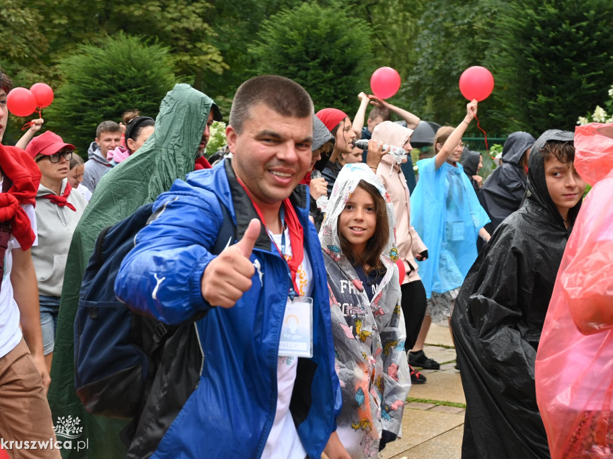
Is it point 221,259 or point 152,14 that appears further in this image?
point 152,14

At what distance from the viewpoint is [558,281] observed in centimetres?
258

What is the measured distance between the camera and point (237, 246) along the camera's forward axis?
1.82 m

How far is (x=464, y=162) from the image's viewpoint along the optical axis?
34.0 ft

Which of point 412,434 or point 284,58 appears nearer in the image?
point 412,434

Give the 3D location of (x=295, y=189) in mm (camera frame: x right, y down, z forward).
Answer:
(-38, -142, 2674)

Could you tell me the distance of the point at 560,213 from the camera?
366 cm

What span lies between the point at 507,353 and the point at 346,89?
12395mm

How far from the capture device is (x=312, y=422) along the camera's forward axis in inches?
99.3

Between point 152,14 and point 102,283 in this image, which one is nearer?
point 102,283

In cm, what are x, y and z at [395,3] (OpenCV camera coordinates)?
(344, -879, 2952)

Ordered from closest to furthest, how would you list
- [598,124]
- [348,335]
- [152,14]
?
[598,124], [348,335], [152,14]

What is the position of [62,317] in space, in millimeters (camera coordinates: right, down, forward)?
(-1265, 458, 3950)

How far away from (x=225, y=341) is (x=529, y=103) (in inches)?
570

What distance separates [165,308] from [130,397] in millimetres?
630

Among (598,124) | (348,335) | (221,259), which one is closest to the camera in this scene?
(221,259)

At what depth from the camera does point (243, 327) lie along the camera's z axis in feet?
7.10

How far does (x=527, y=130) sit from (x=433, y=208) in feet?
30.7

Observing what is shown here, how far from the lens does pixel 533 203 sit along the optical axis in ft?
12.1

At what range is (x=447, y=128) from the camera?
822 centimetres

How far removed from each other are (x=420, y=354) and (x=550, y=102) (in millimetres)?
9441

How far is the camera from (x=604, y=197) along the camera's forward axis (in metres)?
2.36

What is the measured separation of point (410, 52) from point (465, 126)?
24716mm
